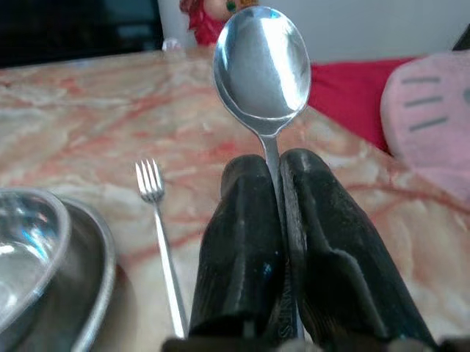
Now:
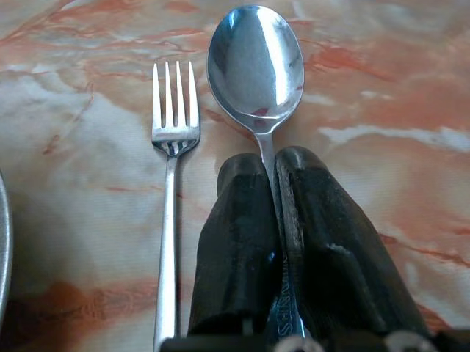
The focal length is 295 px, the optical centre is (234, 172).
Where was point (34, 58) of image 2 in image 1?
[64, 173]
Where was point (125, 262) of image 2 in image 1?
[146, 240]
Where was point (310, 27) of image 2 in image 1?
[213, 135]
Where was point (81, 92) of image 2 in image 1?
[99, 184]
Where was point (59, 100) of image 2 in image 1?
[88, 189]
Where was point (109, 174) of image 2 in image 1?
[127, 213]
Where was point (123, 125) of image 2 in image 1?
[127, 194]
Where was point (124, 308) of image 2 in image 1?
[151, 254]
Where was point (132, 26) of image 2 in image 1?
[115, 149]
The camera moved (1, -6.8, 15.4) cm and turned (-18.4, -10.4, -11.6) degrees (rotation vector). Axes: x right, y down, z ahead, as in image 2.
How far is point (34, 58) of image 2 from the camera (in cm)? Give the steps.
In image 1: (64, 173)
Lens distortion: small
Corrected for the turn = (64, 173) rotated by (18.4, 10.4, 11.6) degrees = (133, 50)
Parallax in x = 133 - 34 = 99 px
Pixels from centre = 133 - 234 = -101 px
Depth = (focal length * move right - pixels from centre * move ahead) / parallax = (295 * 1 - (-101) * 15.4) / 99 = (295 - (-1555.4)) / 99 = 1850.4 / 99 = 18.7 cm
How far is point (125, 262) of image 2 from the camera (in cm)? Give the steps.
In image 1: (146, 240)
Lens distortion: small
Corrected for the turn = (146, 240) rotated by (18.4, 10.4, 11.6) degrees = (201, 131)
Parallax in y = 131 - 262 = -131 px
Pixels from centre = 131 - 172 = -41 px
Depth = (focal length * move down - pixels from centre * move ahead) / parallax = (295 * (-6.8) - (-41) * 15.4) / (-131) = (-2006 - (-631.4)) / (-131) = -1374.6 / (-131) = 10.5 cm
